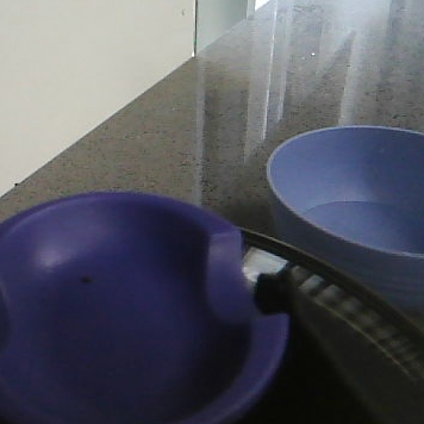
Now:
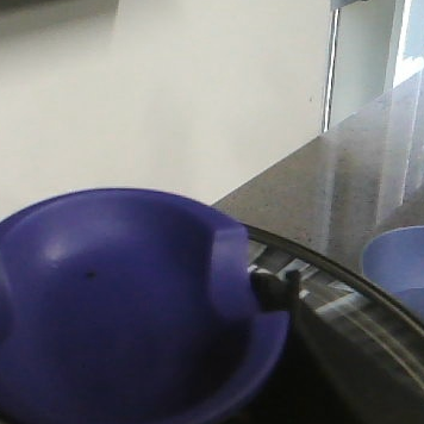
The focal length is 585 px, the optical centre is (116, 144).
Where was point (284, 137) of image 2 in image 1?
[157, 56]
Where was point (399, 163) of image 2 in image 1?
[281, 76]
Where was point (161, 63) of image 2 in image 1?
out of view
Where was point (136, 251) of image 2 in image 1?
moved
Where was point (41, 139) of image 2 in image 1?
out of view
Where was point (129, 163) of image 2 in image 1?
out of view
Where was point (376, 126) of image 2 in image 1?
[252, 42]
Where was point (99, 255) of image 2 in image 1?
moved
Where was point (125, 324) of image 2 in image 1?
moved
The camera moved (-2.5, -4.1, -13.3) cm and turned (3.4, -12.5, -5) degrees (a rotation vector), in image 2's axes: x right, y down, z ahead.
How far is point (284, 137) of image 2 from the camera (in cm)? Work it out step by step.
Match in image 1: (157, 56)
Lens distortion: small
With the camera's turn undone = (157, 56) rotated by (-3.4, 12.5, 5) degrees = (295, 98)
Parallax in y = 98 − 137 = -39 px
Pixels from centre = 98 − 144 = -46 px
Depth = (focal length × move down − pixels from centre × move ahead) ÷ parallax = (585 × (-4.1) − (-46) × (-13.3)) ÷ (-39) = (-2398.5 − 611.8) ÷ (-39) = -3010.3 ÷ (-39) = 77.2 cm
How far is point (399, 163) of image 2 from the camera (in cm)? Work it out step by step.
Match in image 1: (281, 76)
Lens distortion: small
With the camera's turn undone = (281, 76) rotated by (-3.4, 12.5, 5) degrees = (433, 128)
Parallax in y = 128 − 163 = -35 px
Pixels from centre = 128 − 144 = -16 px
Depth = (focal length × move down − pixels from centre × move ahead) ÷ parallax = (585 × (-4.1) − (-16) × (-13.3)) ÷ (-35) = (-2398.5 − 212.8) ÷ (-35) = -2611.3 ÷ (-35) = 74.6 cm
